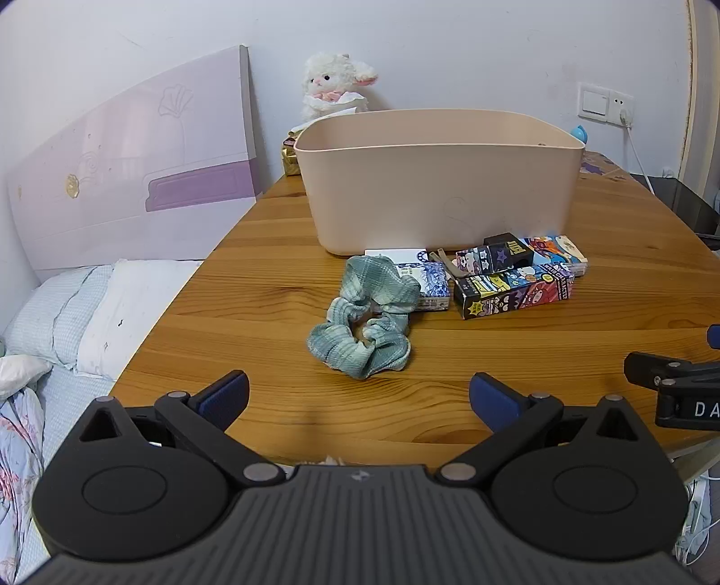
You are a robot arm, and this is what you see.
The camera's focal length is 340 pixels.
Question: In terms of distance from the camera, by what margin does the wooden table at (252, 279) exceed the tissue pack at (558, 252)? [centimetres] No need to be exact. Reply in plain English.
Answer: The gap is 5 cm.

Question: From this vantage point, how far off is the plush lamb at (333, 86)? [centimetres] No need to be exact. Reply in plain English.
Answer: Maybe 57 cm.

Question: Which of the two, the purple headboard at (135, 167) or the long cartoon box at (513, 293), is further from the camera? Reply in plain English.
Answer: The purple headboard lies farther out.

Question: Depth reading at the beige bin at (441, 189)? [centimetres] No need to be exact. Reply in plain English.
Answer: I'd say 27 cm.

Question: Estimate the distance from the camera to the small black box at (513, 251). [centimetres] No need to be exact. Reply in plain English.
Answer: About 27 cm from the camera.

